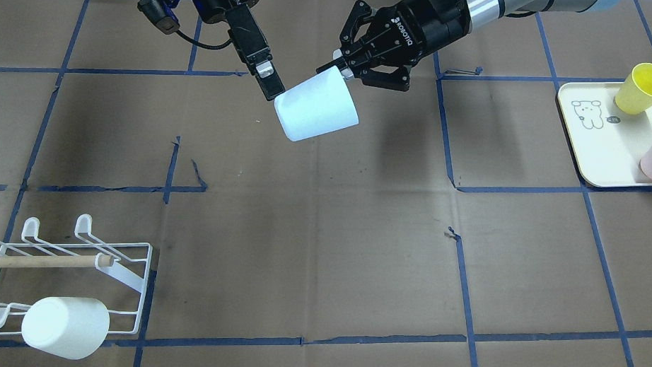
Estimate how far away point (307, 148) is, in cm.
89.2
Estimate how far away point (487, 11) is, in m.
0.583
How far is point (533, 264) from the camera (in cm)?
80.6
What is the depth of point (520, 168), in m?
0.894
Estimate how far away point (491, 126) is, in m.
0.933
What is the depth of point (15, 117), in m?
0.897
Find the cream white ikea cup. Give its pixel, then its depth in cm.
(68, 327), 58.9 cm
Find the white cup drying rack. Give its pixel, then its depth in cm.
(27, 269), 76.5 cm
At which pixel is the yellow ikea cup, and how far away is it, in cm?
(646, 84), 94.4 cm
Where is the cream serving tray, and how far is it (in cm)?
(610, 143), 92.3 cm
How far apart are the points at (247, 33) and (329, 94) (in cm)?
11.2
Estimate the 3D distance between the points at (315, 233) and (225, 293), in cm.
16.4
